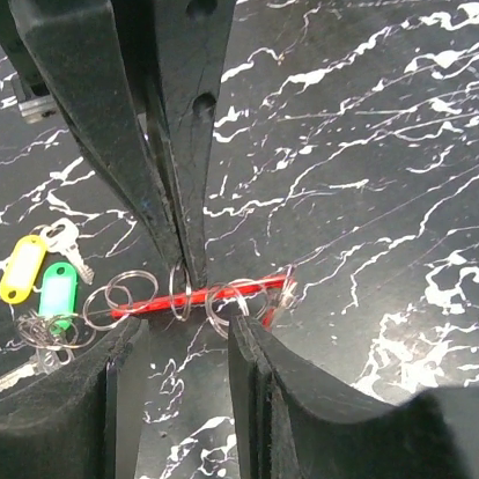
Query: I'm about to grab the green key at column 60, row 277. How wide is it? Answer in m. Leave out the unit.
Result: 0.022
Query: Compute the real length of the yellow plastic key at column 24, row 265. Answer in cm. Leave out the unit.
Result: 4.8
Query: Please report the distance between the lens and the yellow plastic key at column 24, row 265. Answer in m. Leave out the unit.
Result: 0.301
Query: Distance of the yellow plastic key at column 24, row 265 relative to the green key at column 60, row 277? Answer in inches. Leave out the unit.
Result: 1.0
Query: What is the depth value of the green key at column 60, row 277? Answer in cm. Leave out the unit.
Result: 29.7
